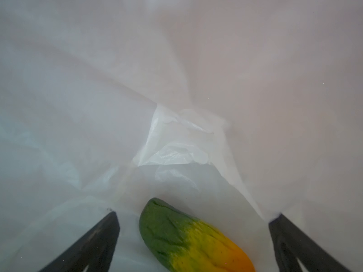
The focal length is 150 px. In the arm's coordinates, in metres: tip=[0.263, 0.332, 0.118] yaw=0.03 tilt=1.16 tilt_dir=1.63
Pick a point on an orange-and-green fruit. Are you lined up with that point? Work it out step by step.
Orange-and-green fruit: pixel (186, 241)
Going straight down, the gripper lands at: (195, 234)
Offset right in the picture ≈ -0.007 m
Offset up in the picture ≈ -0.004 m
Picture right, in the arm's axes = (cos(yaw), sin(yaw)) = (cos(0.03), sin(0.03)) = (1.000, 0.030)
Picture up, in the arm's axes = (-sin(yaw), cos(yaw)) = (-0.030, 1.000)
Move = offset right × picture right + offset up × picture up = -0.007 × (1.000, 0.030) + (-0.004) × (-0.030, 1.000) = (-0.007, -0.004) m
Target = tip + move = (0.263, 0.332) + (-0.007, -0.004) = (0.256, 0.328) m
Length of the move = √((-0.007)² + (-0.004)²) = 0.008 m
Lined up (within 0.02 m)? 0.008 < 0.02, so yes
